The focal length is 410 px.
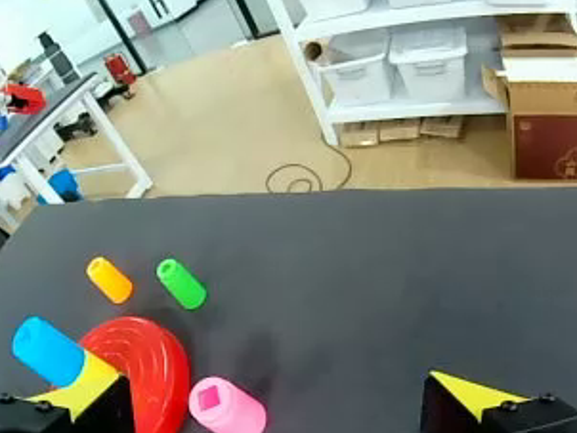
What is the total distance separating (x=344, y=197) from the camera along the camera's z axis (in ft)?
1.401

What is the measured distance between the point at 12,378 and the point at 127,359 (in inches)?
9.73

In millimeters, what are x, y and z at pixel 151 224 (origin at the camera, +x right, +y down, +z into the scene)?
(-189, 9, 539)

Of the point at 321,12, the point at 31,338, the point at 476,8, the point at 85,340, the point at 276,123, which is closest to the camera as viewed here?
the point at 31,338

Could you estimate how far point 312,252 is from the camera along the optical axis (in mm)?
391

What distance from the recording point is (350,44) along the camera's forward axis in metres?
1.660

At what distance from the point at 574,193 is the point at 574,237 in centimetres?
5.4

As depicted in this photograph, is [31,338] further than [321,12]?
No

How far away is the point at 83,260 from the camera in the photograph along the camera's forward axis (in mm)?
549

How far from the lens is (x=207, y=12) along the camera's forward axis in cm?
398.6

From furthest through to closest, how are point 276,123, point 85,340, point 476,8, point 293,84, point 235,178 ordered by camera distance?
1. point 293,84
2. point 276,123
3. point 235,178
4. point 476,8
5. point 85,340

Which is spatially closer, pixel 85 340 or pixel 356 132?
pixel 85 340

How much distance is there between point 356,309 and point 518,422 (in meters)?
0.265

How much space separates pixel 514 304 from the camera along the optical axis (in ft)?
0.891

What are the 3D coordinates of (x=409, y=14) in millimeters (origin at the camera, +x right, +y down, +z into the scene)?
(438, -745, 1298)

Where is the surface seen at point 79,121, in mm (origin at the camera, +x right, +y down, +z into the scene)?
(-2114, -995, 3641)

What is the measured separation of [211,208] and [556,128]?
1.193m

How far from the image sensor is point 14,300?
56.1cm

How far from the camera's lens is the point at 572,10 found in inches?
38.89

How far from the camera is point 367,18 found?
1.378 metres

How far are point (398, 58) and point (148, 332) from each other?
145.4 cm

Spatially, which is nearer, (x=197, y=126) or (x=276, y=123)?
(x=276, y=123)

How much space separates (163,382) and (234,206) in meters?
0.236
